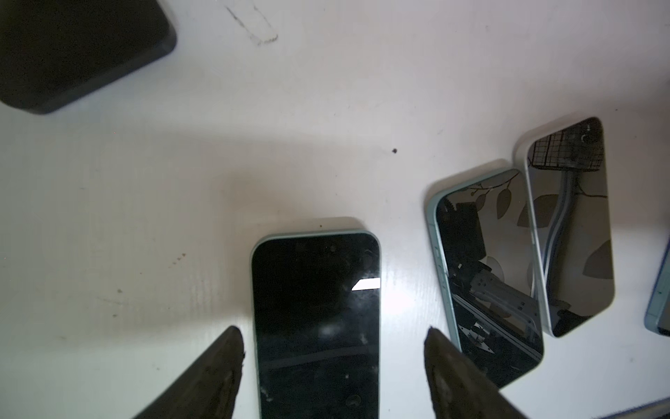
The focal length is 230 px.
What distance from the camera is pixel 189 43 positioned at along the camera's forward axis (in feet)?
0.36

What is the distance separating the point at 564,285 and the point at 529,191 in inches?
3.12

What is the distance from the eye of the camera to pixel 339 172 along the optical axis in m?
0.13

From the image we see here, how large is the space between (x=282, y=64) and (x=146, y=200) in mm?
92

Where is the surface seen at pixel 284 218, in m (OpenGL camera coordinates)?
(-0.028, -0.005, -0.129)

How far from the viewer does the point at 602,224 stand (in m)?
0.18

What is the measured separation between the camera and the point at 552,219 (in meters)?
0.16

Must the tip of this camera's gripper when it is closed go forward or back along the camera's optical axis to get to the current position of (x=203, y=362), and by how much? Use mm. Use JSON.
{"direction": "back", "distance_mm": 20}

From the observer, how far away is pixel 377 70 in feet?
0.44

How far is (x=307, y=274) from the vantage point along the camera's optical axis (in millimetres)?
127

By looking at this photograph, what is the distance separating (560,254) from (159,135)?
0.864 ft

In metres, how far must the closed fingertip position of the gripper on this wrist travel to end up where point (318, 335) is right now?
0.04

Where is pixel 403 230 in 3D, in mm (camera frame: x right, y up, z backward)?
(43, -13, -146)

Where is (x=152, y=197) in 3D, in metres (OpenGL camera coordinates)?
(-0.088, 0.005, -0.113)

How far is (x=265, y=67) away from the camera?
0.12 metres

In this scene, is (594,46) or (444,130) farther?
(594,46)

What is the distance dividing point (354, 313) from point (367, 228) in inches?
1.84

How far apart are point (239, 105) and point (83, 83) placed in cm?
6.0

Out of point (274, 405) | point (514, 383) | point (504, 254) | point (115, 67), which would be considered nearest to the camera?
point (115, 67)

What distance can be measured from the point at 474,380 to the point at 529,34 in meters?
0.20

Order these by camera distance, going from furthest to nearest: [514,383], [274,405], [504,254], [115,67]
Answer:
1. [514,383]
2. [504,254]
3. [274,405]
4. [115,67]

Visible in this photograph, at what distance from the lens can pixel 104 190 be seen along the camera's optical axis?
0.11 metres

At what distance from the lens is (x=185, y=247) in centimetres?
11.8

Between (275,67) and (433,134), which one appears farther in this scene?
(433,134)

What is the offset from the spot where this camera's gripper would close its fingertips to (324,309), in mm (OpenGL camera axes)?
(-5, -2, -37)

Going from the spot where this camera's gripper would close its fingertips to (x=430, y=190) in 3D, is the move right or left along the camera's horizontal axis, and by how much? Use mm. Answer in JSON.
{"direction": "right", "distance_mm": 62}

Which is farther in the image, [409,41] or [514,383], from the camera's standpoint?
[514,383]
